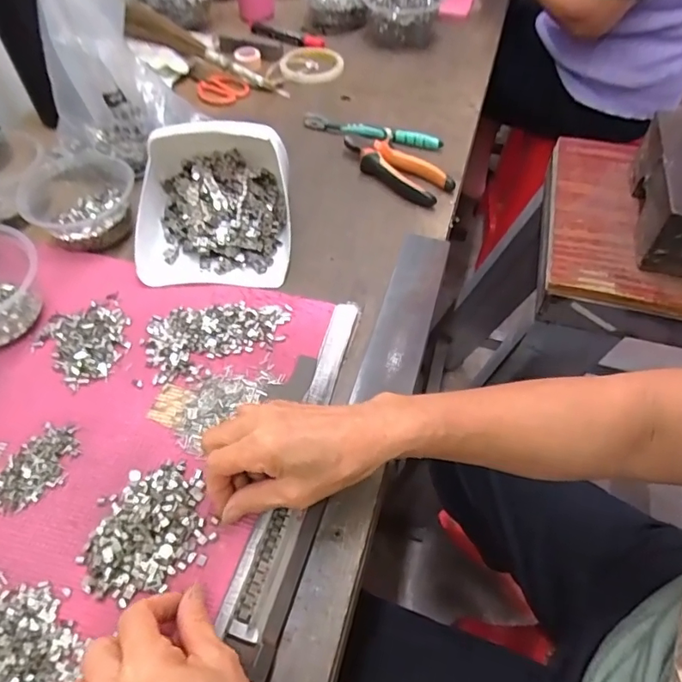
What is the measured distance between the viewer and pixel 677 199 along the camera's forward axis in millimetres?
522

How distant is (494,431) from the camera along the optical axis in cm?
35.2

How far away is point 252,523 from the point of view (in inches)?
14.45

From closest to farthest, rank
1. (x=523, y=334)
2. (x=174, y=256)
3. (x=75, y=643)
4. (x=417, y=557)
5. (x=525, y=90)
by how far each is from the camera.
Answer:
(x=75, y=643), (x=174, y=256), (x=523, y=334), (x=417, y=557), (x=525, y=90)

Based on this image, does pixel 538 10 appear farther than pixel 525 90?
No

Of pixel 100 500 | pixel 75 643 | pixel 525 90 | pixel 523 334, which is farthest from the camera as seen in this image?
pixel 525 90

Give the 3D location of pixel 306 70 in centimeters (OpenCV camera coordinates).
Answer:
(-5.4, -42.1, 79.9)

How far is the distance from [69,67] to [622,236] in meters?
0.634

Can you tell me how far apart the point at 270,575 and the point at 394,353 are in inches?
8.25

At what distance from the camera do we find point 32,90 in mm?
658

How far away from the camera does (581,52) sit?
100.5 centimetres

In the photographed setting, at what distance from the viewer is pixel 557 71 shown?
3.632 feet

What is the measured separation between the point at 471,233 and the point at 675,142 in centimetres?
101.0

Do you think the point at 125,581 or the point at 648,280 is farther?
the point at 648,280

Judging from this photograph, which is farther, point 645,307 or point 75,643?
point 645,307

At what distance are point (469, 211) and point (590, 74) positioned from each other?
558 millimetres

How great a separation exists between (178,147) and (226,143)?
0.052 m

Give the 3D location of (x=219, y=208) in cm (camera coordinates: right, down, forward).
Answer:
(-12.3, -13.4, 52.0)

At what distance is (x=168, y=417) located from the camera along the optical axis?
1.368 feet

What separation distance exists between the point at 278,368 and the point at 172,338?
0.101 meters

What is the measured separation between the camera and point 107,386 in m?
0.435

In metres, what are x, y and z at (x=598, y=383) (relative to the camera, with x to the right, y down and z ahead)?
(0.188, 0.031, 0.376)

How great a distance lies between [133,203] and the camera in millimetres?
551
